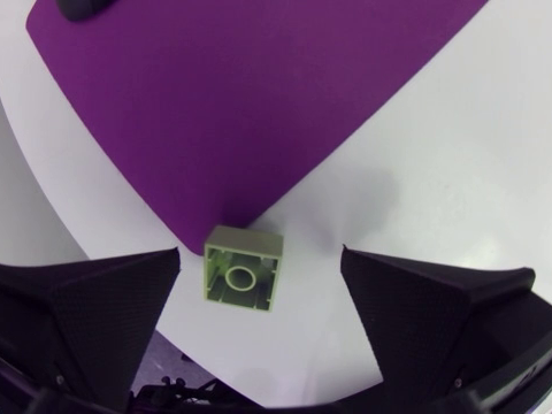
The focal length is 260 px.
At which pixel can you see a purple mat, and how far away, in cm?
(246, 93), 10.4 cm

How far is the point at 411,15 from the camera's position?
0.278ft

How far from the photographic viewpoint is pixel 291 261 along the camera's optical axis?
0.130m

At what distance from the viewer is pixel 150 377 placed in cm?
140.3

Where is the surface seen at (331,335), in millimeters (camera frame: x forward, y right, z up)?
(143, 35, -78)

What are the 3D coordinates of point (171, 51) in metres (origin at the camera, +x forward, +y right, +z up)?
(0.100, -0.049, 0.073)

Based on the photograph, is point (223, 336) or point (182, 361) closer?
point (223, 336)

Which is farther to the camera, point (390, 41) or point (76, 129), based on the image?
point (76, 129)

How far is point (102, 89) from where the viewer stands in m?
0.109

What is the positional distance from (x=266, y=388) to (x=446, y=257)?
6.21 inches

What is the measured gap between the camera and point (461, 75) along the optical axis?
0.298 ft

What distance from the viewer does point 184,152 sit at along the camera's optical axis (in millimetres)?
115

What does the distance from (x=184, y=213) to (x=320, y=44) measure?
0.336ft

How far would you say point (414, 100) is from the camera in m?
0.099

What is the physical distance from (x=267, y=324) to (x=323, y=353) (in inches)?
1.74

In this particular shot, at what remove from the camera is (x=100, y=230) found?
138mm

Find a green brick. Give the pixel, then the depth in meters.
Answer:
(243, 274), 0.117 meters

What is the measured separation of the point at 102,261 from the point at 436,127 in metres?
0.142

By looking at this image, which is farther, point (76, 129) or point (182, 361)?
point (182, 361)

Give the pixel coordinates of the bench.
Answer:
(546, 137)
